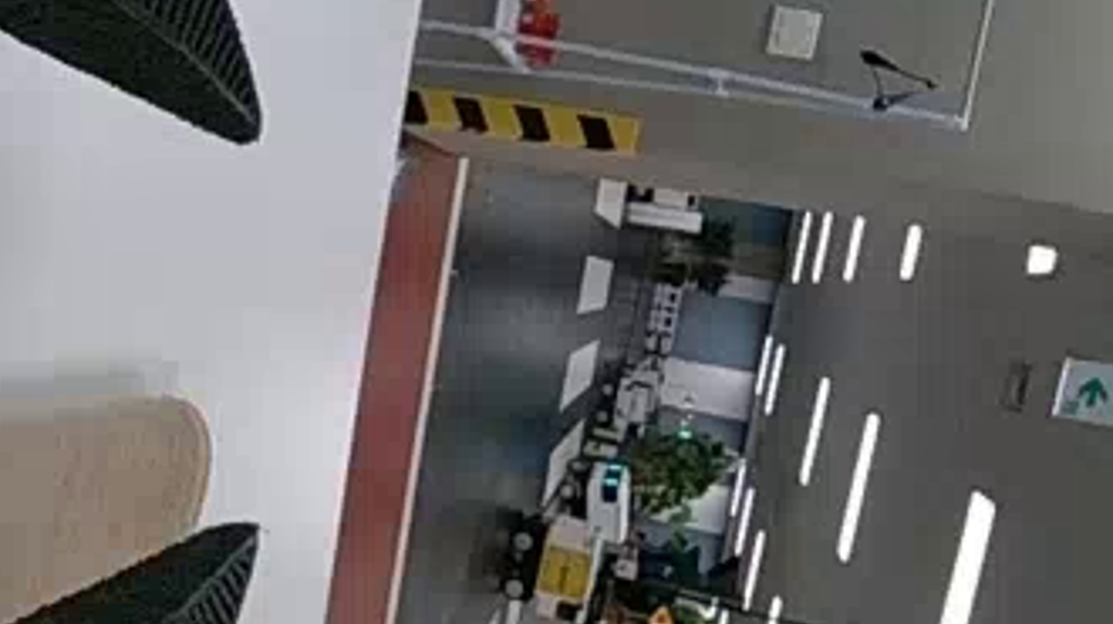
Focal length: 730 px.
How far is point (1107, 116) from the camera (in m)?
1.790
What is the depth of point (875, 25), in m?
1.897
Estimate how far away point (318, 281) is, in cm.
48.5
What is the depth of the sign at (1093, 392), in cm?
268.0
